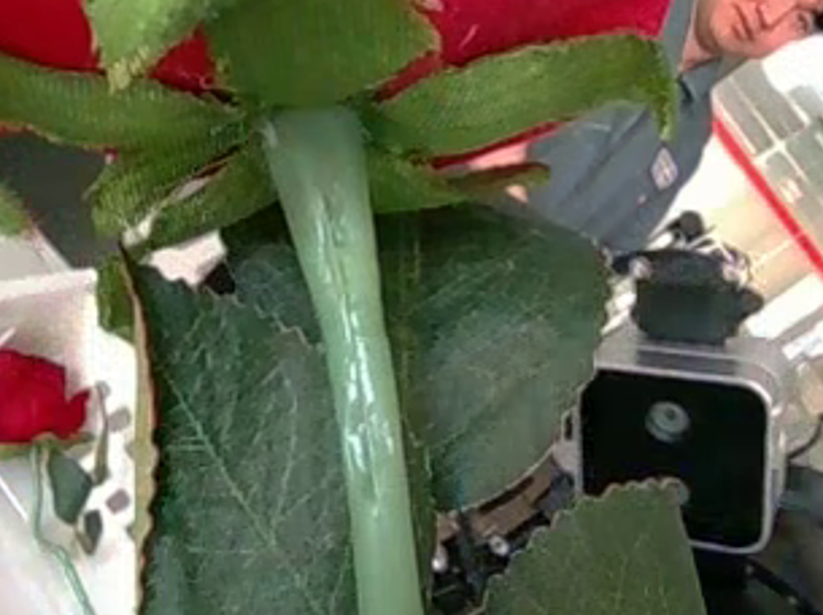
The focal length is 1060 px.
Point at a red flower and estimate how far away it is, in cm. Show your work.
Position in the image: (4, 397)
Endpoints: (24, 354), (24, 443)
Size in the image = 443 - 354 = 89 px
Physical size: about 6.3 cm
Distance from the camera = focal length * physical size / size in the image = 1060 * 6.3 / 89 = 75.0 cm
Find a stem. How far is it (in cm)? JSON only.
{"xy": [319, 171], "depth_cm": 8.8}
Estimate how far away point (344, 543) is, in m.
0.089
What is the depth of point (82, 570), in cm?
76.3
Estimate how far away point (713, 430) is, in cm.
21.8
